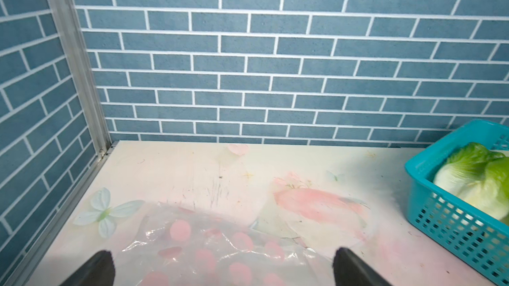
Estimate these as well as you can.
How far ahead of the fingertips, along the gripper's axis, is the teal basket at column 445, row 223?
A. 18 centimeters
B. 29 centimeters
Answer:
A.
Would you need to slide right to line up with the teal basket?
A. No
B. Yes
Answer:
B.
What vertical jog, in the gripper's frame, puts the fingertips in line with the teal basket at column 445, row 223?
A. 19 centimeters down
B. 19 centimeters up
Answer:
A.
